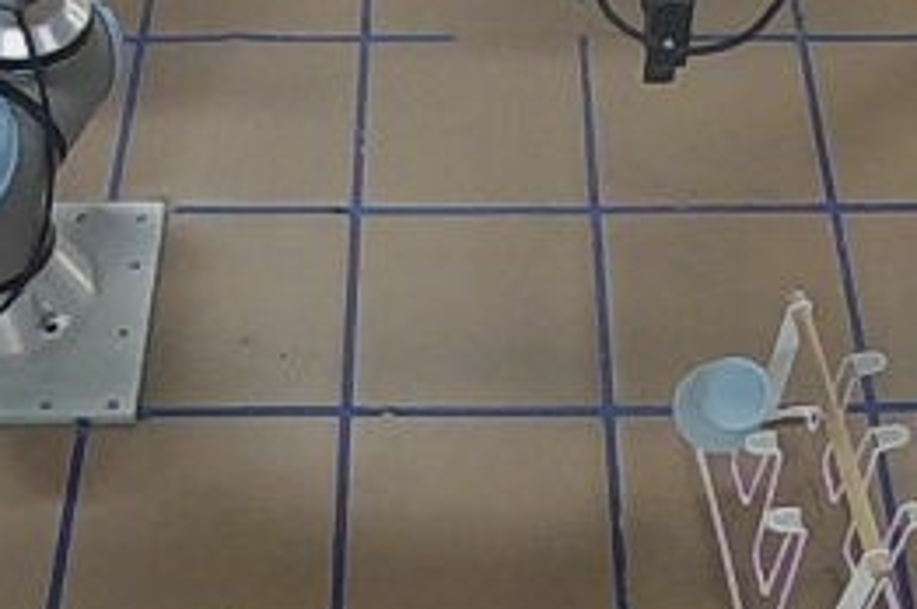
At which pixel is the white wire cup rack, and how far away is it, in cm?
(810, 547), 111.1 cm
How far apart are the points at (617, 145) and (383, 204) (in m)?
0.253
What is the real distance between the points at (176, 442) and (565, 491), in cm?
35.2
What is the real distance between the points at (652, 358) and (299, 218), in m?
0.383
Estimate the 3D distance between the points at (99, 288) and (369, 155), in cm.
31.4
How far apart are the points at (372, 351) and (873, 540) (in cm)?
50.8
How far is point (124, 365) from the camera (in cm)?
119.4
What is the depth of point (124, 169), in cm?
132.4
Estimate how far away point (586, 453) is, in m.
1.155
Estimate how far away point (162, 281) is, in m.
1.246
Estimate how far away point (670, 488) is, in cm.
114.0
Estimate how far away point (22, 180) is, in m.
1.064
